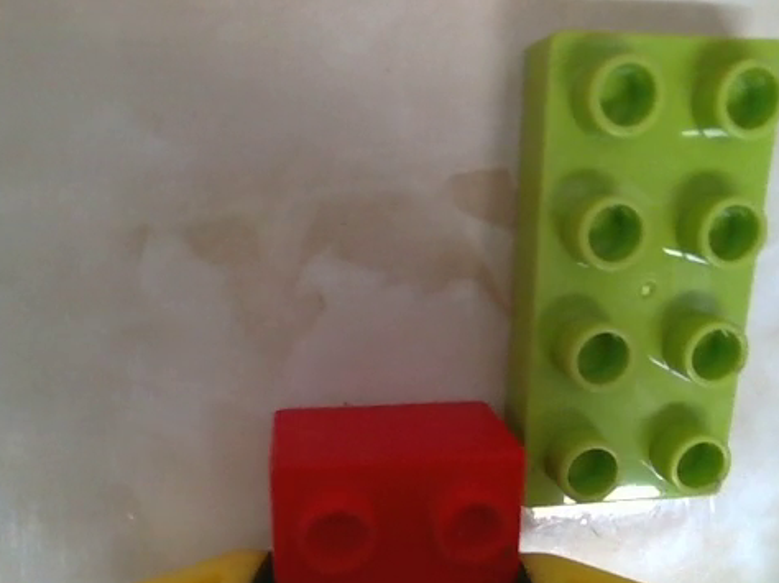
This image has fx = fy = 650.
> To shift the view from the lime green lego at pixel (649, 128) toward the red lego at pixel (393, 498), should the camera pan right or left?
left
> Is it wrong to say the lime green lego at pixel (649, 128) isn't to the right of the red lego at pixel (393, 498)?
yes
